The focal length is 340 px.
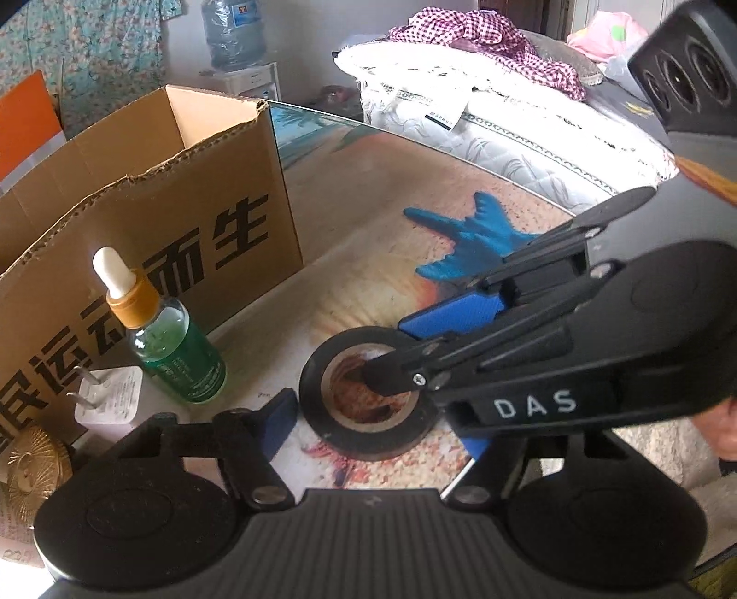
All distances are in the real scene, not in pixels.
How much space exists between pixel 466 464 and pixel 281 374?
0.352ft

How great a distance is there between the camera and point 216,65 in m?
1.180

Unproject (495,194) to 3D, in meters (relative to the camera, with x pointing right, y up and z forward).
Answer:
(0.112, 0.108, 0.281)

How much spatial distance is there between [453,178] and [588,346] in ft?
0.897

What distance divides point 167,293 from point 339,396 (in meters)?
0.104

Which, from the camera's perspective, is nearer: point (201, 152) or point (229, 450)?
point (229, 450)

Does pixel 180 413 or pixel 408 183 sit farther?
pixel 408 183

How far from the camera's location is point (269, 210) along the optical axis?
17.6cm

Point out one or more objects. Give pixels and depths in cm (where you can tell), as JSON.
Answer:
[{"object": "black tape roll", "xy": [369, 440], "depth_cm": 14.5}, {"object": "white plug", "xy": [111, 401], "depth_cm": 11.9}, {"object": "gold-lidded jar", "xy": [32, 470]}, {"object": "open cardboard box", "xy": [138, 221], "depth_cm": 12.2}, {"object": "green dropper bottle", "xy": [178, 350], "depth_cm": 13.7}]

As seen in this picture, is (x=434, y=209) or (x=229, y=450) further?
(x=434, y=209)

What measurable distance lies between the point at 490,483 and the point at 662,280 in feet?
0.208

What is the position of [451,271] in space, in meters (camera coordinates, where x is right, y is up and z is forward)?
(0.054, 0.029, 0.223)

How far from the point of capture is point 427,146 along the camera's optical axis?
0.338m

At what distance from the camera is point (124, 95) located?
3.330 ft

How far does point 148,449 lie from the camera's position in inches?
2.84

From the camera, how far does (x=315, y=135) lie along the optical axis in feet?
1.200

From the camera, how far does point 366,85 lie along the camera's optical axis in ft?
1.699

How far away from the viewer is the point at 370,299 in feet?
0.692
